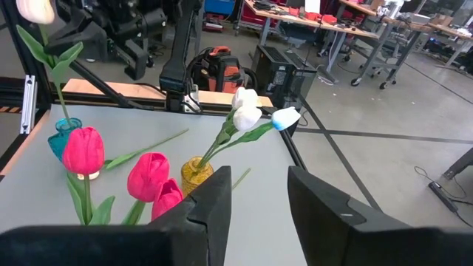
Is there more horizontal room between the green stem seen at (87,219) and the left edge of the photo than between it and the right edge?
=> no
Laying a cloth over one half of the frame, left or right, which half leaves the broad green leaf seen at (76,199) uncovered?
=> right
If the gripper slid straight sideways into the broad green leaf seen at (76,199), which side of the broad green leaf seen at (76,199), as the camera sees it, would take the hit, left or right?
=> right
